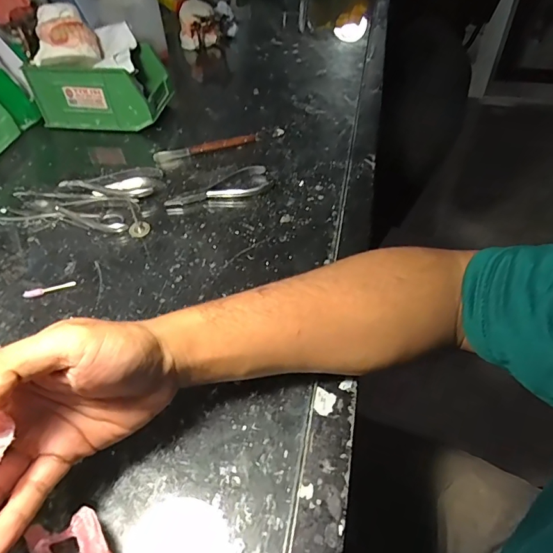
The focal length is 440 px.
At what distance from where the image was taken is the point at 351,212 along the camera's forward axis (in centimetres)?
48.7

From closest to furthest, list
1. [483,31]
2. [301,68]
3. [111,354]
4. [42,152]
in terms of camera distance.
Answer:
1. [111,354]
2. [42,152]
3. [301,68]
4. [483,31]

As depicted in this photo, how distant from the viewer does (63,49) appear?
561mm

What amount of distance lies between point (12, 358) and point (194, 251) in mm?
247

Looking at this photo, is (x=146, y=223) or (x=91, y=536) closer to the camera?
(x=91, y=536)

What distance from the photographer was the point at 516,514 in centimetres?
44.8

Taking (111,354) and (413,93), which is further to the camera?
(413,93)

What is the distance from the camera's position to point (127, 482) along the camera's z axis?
0.294 meters

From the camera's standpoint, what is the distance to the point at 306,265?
435 millimetres

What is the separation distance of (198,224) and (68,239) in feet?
0.458

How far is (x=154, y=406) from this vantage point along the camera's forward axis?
11.05 inches

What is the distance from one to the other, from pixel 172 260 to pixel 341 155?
0.855 ft

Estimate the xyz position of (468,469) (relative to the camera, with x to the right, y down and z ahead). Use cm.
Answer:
(21.8, 21.9, 49.5)

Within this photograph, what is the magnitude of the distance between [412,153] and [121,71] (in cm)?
102.6

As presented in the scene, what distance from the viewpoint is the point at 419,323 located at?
12.46 inches

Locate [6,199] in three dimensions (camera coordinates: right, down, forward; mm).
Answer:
(-325, -93, 523)

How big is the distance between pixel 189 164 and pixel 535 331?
43.8 centimetres

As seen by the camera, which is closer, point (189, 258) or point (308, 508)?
point (308, 508)

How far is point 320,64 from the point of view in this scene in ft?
2.500

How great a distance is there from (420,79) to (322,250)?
82.8cm

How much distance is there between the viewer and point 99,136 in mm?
643

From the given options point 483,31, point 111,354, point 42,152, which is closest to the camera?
point 111,354

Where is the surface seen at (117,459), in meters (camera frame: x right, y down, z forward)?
(-0.113, 0.130, 0.310)
